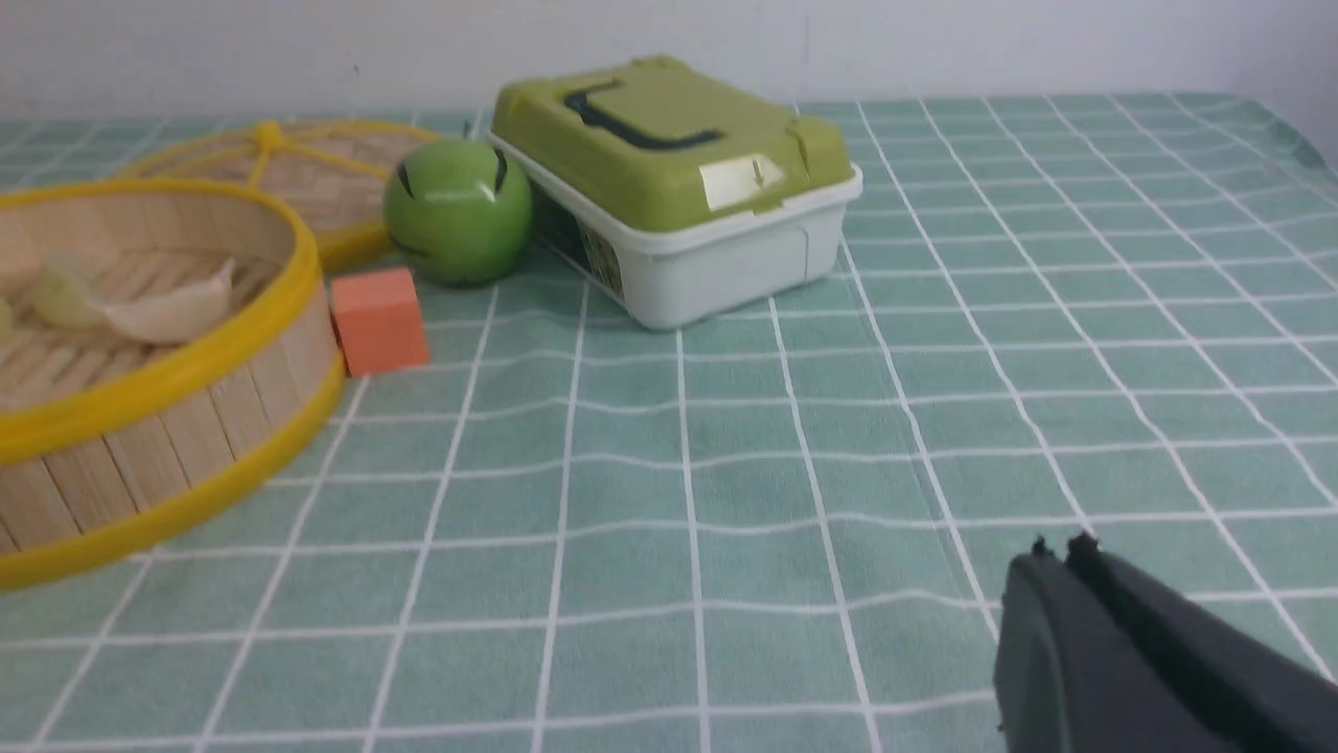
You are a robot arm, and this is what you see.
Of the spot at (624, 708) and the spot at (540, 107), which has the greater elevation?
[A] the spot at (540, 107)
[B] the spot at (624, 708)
[A] the spot at (540, 107)
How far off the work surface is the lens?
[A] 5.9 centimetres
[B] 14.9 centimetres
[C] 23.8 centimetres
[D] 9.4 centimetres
[C] 23.8 centimetres
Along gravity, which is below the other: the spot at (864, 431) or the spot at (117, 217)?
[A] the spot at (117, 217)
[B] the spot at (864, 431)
[B] the spot at (864, 431)
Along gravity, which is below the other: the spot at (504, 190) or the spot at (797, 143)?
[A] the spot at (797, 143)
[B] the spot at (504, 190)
[B] the spot at (504, 190)
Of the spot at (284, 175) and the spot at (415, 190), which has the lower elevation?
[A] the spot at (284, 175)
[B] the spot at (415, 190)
[A] the spot at (284, 175)
